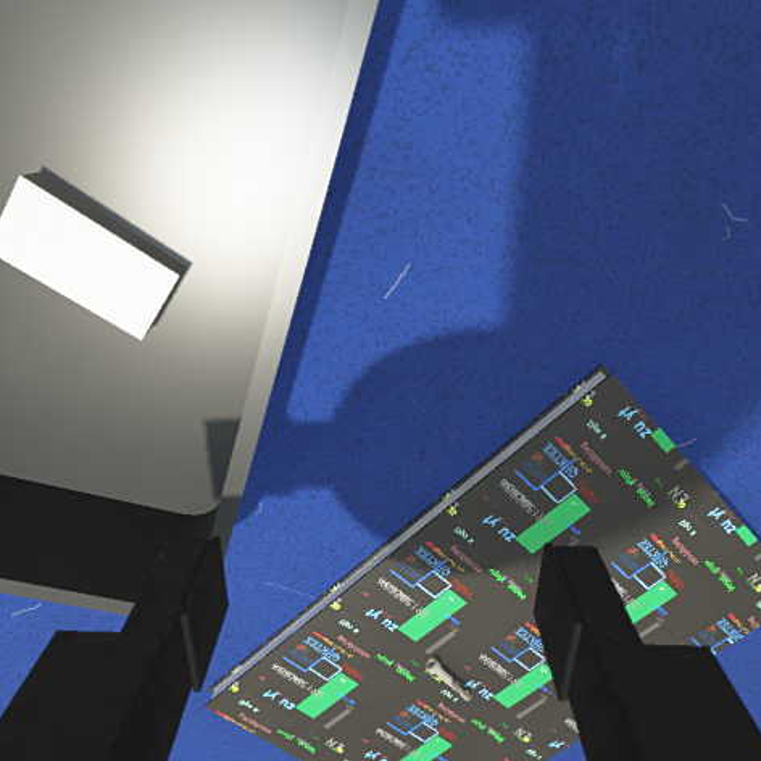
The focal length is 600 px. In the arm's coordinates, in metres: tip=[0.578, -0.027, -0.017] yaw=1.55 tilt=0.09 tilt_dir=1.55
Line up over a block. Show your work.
Block: at (84, 253)
Spot straight below the gripper: (366, 447)
Offset right in the image ≈ -0.079 m
Offset up in the image ≈ 0.071 m
Image right, in the arm's axes = (cos(yaw), sin(yaw)) = (cos(1.55), sin(1.55)) = (0.021, 1.000)
Image up, in the arm's axes = (-sin(yaw), cos(yaw)) = (-1.000, 0.021)
Move = offset right × image right + offset up × image up = -0.079 × (0.021, 1.000) + 0.071 × (-1.000, 0.021) = (-0.073, -0.078) m
Goal = tip + move = (0.578, -0.027) + (-0.073, -0.078) = (0.505, -0.105) m
Length of the move = √((-0.073)² + (-0.078)²) = 0.107 m
Already lined up (within 0.02 m)? 0.107 ≥ 0.02, so no
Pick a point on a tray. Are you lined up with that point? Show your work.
Tray: at (173, 162)
Spot straight below the gripper: (366, 447)
Offset right in the image ≈ -0.055 m
Offset up in the image ≈ 0.094 m
Image right, in the arm's axes = (cos(yaw), sin(yaw)) = (cos(1.55), sin(1.55)) = (0.021, 1.000)
Image up, in the arm's axes = (-sin(yaw), cos(yaw)) = (-1.000, 0.021)
Move = offset right × image right + offset up × image up = -0.055 × (0.021, 1.000) + 0.094 × (-1.000, 0.021) = (-0.095, -0.053) m
Goal = tip + move = (0.578, -0.027) + (-0.095, -0.053) = (0.483, -0.080) m
Length of the move = √((-0.095)² + (-0.053)²) = 0.109 m
Lined up (within 0.02 m)? 0.109 ≥ 0.02, so no
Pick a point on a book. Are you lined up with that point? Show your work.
Book: at (481, 602)
Spot straight below the gripper: (366, 447)
Offset right in the image ≈ 0.044 m
Offset up in the image ≈ -0.066 m
Image right, in the arm's axes = (cos(yaw), sin(yaw)) = (cos(1.55), sin(1.55)) = (0.021, 1.000)
Image up, in the arm's axes = (-sin(yaw), cos(yaw)) = (-1.000, 0.021)
Move = offset right × image right + offset up × image up = 0.044 × (0.021, 1.000) + (-0.066) × (-1.000, 0.021) = (0.067, 0.043) m
Goal = tip + move = (0.578, -0.027) + (0.067, 0.043) = (0.645, 0.016) m
Length of the move = √(0.067² + 0.043²) = 0.080 m
Lined up (within 0.02 m)? 0.080 ≥ 0.02, so no
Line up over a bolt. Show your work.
Bolt: at (447, 677)
Spot straight below the gripper: (366, 447)
Offset right in the image ≈ 0.033 m
Offset up in the image ≈ -0.102 m
Image right, in the arm's axes = (cos(yaw), sin(yaw)) = (cos(1.55), sin(1.55)) = (0.021, 1.000)
Image up, in the arm's axes = (-sin(yaw), cos(yaw)) = (-1.000, 0.021)
Move = offset right × image right + offset up × image up = 0.033 × (0.021, 1.000) + (-0.102) × (-1.000, 0.021) = (0.103, 0.031) m
Goal = tip + move = (0.578, -0.027) + (0.103, 0.031) = (0.681, 0.004) m
Length of the move = √(0.103² + 0.031²) = 0.108 m
Already lined up (within 0.02 m)? 0.108 ≥ 0.02, so no
